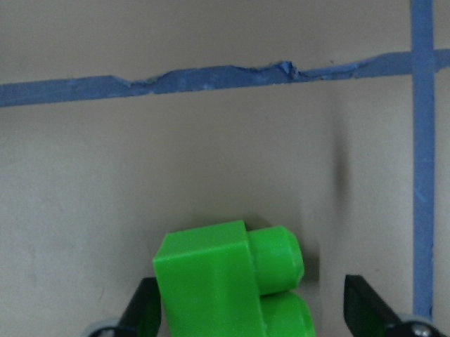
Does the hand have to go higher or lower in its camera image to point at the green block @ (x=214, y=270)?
up
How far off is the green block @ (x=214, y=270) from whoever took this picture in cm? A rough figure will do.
13
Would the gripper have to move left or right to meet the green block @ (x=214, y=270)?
left
